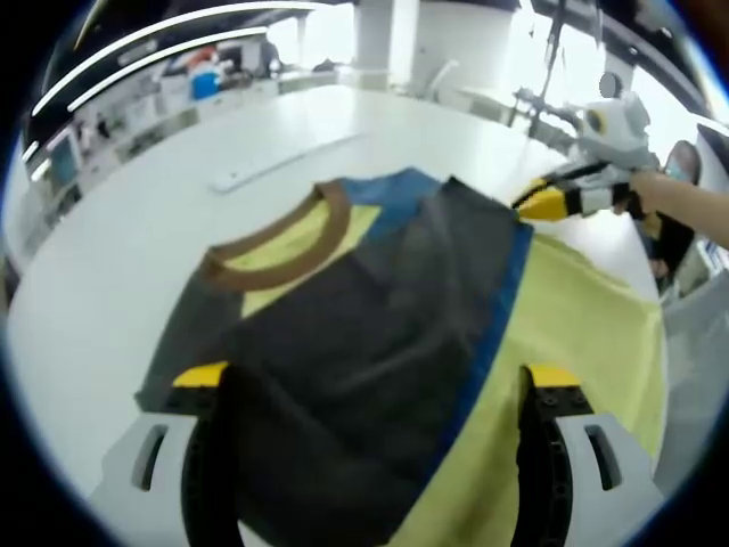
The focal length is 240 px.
I want the depth gap: how far behind the brown collar at [279, 245] is pixel [351, 63]?
Answer: 3.151 m
I want the depth gap: how far behind pixel [203, 286] is pixel [251, 83]?
Answer: 1.359 m
I want the depth gap: how far behind pixel [541, 377] is pixel [168, 263]?
Answer: 0.086 m
Guess how far pixel [368, 386] is from the lens.
Answer: 0.111 m
the depth at pixel [391, 374]?
Answer: 0.116 m
